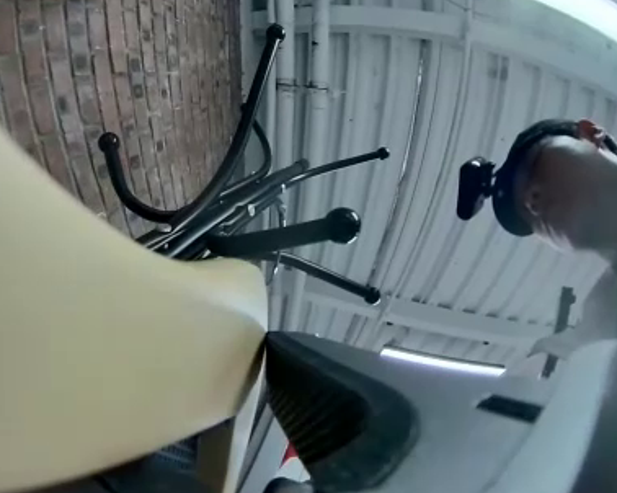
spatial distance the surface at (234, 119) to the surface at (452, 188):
1.42 m.
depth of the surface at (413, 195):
1.65 m.
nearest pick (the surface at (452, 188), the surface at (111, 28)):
The surface at (111, 28).
